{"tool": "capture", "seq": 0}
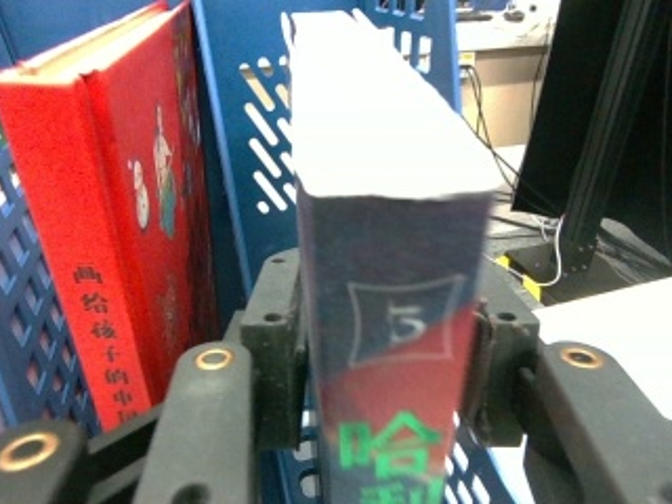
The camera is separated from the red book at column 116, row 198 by 0.07 m.
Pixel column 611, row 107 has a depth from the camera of 1.22 m.
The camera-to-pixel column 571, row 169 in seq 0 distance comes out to 1.41 m.
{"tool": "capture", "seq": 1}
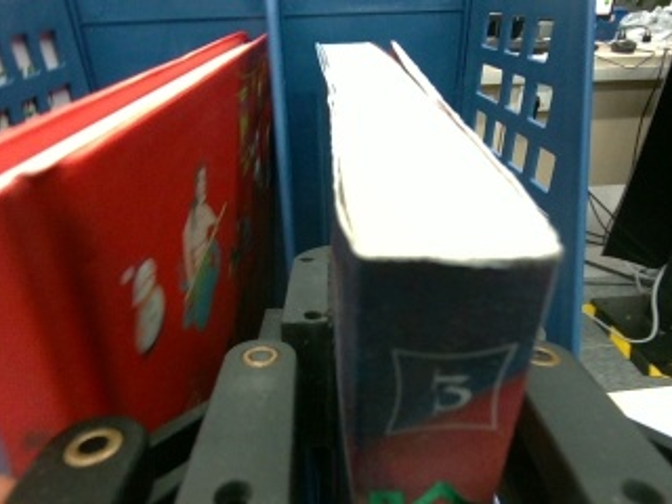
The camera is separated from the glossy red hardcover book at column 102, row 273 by 0.05 m.
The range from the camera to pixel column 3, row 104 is 0.13 m.
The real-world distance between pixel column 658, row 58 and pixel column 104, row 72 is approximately 1.61 m.
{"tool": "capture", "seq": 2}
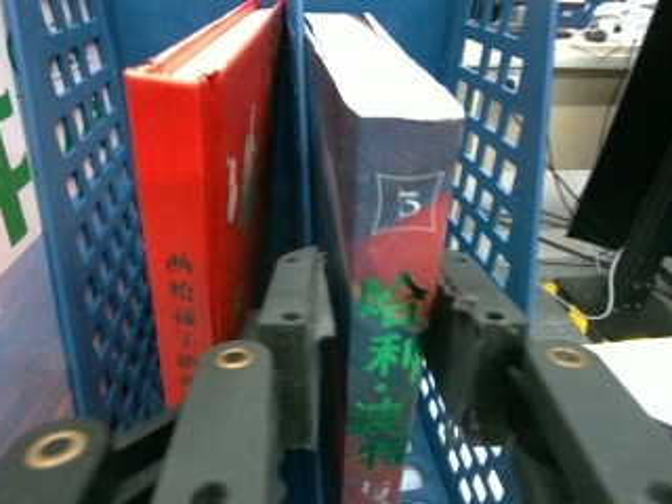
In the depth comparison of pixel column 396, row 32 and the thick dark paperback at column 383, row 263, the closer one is the thick dark paperback at column 383, row 263.
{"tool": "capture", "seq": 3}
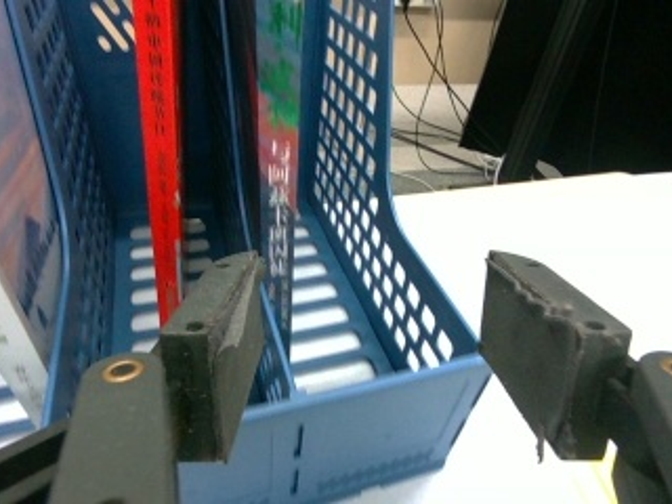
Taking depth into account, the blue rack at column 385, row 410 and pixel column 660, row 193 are 0.49 m apart.
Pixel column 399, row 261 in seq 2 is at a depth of 0.07 m.
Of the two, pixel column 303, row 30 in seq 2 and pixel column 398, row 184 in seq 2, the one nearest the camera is pixel column 398, row 184 in seq 2.
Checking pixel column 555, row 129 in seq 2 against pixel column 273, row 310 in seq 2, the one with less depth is pixel column 273, row 310 in seq 2.
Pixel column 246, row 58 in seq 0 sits 0.23 m from the camera.
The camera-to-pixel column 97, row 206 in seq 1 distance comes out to 0.05 m.
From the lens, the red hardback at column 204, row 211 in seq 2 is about 0.06 m away.
